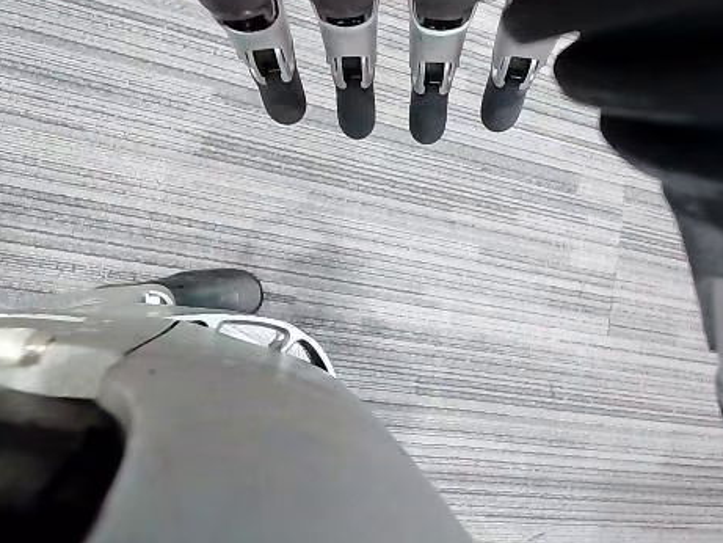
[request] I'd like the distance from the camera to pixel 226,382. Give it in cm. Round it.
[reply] Roughly 13 centimeters.
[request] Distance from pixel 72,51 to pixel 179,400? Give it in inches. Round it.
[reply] 22 inches or so.
